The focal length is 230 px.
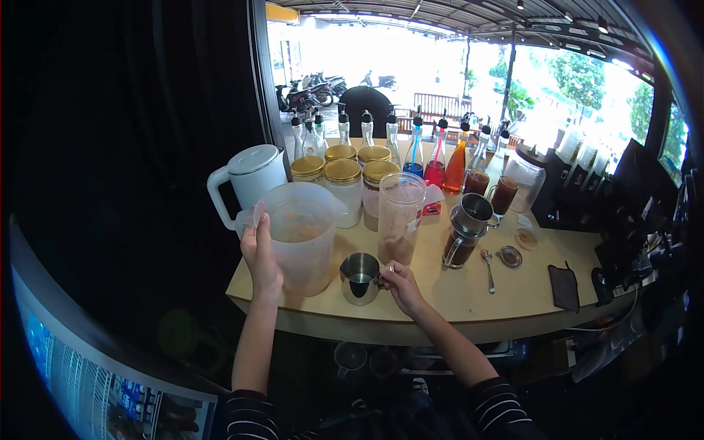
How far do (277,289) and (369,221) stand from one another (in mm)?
368

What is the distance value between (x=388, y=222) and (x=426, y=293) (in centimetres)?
19.4

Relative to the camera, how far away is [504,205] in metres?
0.605

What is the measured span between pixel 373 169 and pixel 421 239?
0.732ft

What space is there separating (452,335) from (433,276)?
176 mm

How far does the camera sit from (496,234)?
57.8cm

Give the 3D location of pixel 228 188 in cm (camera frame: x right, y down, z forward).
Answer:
(-30.5, -9.2, 46.9)

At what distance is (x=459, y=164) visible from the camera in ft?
2.198

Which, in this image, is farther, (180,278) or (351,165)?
(180,278)

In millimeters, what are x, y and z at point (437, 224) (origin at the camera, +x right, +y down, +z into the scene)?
(229, -7, 615)

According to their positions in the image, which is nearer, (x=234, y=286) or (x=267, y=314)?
(x=267, y=314)

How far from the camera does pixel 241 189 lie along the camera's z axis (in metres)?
0.476

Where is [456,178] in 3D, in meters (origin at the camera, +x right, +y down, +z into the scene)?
(0.332, -0.160, 0.685)

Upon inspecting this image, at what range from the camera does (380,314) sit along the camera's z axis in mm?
455

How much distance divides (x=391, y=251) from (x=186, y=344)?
1260 millimetres

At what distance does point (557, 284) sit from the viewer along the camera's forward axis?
437mm

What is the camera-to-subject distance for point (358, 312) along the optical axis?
0.460 meters

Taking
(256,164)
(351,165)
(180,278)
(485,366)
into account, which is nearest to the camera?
(485,366)

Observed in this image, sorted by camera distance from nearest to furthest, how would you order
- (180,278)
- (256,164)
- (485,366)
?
(485,366), (256,164), (180,278)

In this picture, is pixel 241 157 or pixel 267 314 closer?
pixel 267 314

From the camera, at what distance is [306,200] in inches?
16.09

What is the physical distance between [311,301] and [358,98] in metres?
1.097

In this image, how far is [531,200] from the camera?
62.8 cm
